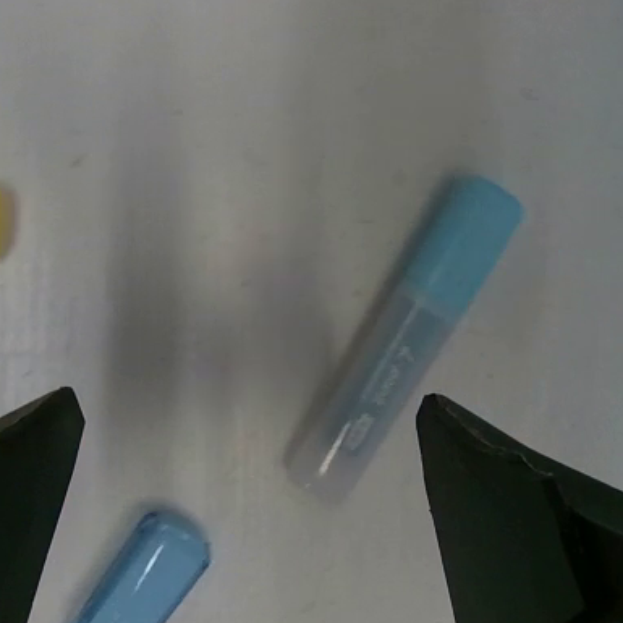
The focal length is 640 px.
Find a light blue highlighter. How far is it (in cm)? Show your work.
Position in the image: (403, 335)
Endpoints: (314, 489), (491, 184)
Size in pixels = √((491 − 314)² + (489 − 184)²) = 353 px
Physical size ≈ 12.0 cm
Distance from the camera = focal length × physical size ÷ size in pixels = 640 × 12.0 ÷ 353 = 21.8 cm
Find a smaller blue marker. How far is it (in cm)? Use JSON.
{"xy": [122, 612], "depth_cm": 20.9}
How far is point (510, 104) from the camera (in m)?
0.21
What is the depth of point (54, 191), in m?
0.20
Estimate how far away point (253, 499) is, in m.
0.22
